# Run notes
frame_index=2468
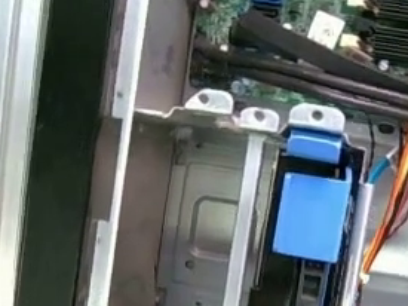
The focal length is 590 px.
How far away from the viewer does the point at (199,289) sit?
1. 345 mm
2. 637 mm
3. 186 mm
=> 1. 345 mm
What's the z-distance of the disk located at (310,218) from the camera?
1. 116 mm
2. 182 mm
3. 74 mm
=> 2. 182 mm
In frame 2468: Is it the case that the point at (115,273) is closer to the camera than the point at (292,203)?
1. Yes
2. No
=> 2. No
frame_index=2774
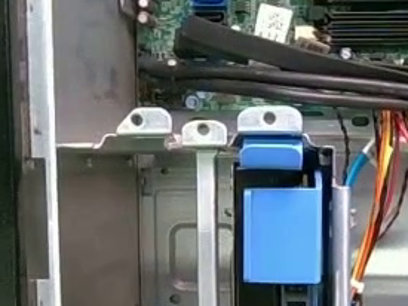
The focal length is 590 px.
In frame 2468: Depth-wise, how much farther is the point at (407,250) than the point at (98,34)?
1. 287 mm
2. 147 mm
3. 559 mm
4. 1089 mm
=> 2. 147 mm
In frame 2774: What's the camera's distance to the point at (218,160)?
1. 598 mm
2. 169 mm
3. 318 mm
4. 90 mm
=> 2. 169 mm
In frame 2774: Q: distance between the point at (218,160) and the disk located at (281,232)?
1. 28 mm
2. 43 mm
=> 1. 28 mm
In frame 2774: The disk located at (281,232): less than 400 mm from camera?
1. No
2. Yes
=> 2. Yes
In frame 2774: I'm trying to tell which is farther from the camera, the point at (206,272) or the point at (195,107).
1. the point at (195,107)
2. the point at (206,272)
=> 1. the point at (195,107)
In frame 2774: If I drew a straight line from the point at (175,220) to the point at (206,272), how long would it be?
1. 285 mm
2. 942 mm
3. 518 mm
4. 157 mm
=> 4. 157 mm
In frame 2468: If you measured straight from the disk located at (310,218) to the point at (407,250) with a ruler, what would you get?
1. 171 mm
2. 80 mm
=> 1. 171 mm
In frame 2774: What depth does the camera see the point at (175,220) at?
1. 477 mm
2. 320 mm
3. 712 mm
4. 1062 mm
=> 2. 320 mm
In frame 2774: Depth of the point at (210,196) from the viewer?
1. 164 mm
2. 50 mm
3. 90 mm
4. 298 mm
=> 1. 164 mm
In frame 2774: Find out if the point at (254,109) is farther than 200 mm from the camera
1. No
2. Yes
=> 1. No
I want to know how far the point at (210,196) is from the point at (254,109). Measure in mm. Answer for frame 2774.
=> 27 mm
